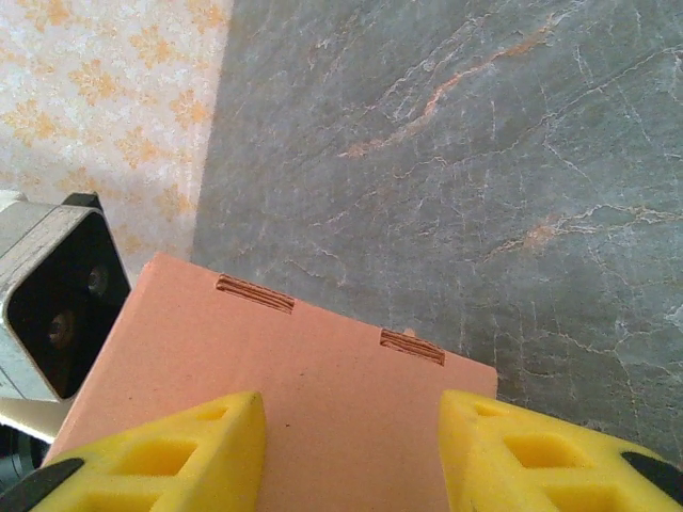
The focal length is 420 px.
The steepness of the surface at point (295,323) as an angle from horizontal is 74°.
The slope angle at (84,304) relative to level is 37°.
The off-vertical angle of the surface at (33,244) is 23°.
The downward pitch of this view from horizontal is 36°.
